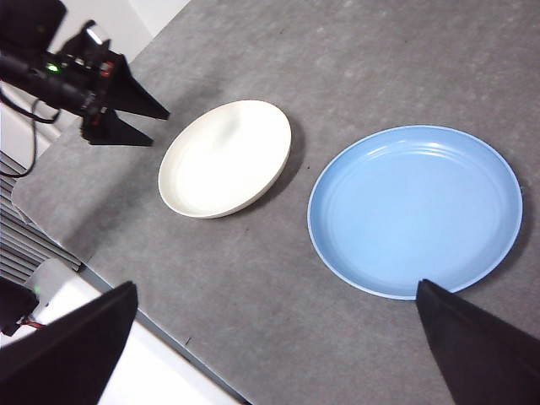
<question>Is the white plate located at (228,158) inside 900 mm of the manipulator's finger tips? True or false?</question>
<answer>True.</answer>
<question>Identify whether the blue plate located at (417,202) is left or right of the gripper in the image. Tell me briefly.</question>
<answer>Going by the photo, right.</answer>
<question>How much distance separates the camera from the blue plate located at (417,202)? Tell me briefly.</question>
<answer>Approximately 393 mm.</answer>
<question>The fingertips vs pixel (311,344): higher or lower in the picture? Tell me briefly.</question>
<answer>The fingertips are higher in the picture.</answer>
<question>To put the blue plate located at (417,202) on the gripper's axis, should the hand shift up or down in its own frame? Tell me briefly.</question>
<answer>Move down.</answer>
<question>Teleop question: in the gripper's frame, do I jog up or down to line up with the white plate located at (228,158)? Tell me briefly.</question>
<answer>Move the gripper down.</answer>
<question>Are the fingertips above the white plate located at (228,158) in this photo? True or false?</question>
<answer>False.</answer>
